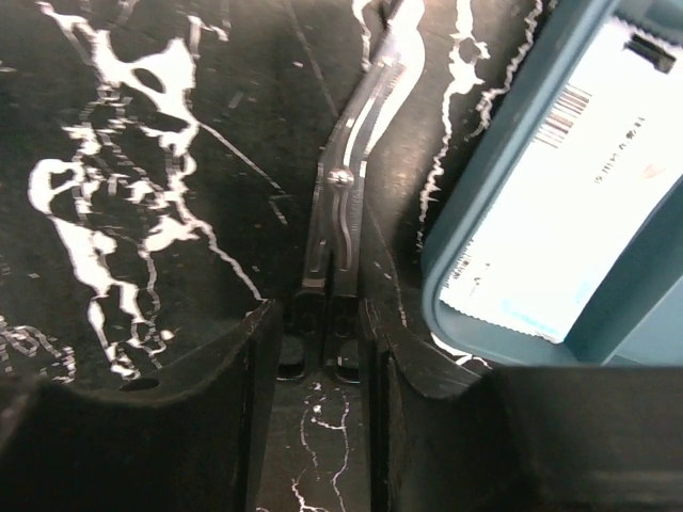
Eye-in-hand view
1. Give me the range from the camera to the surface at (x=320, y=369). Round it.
roughly 0.18 m
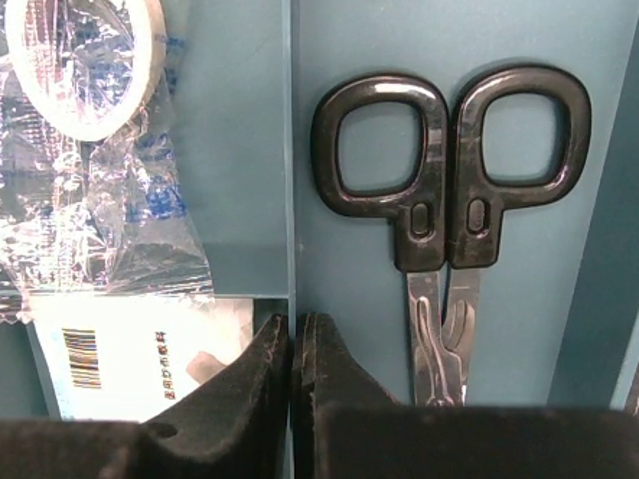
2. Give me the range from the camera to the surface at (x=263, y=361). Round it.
roughly 0.10 m
